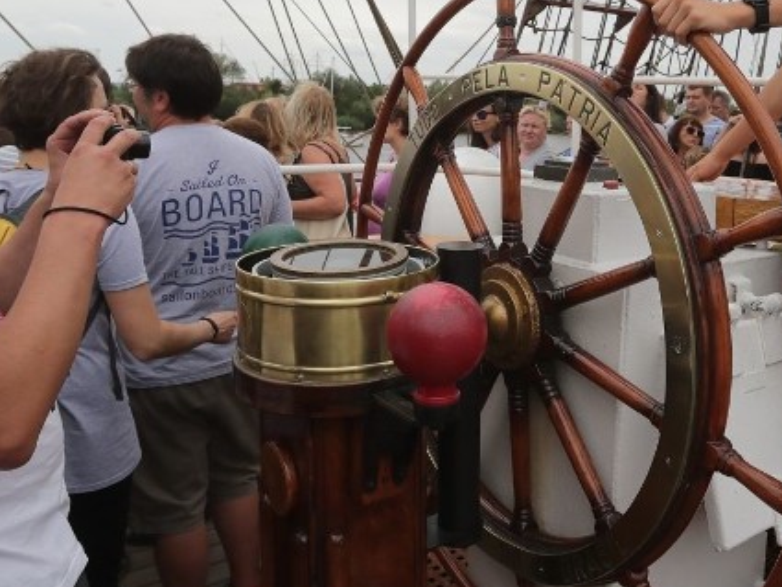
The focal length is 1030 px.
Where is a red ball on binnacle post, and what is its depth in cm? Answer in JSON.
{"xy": [437, 339], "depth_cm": 143.3}
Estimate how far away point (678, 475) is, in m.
1.73
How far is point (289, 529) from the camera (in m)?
1.71
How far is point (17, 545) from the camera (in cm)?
150.6
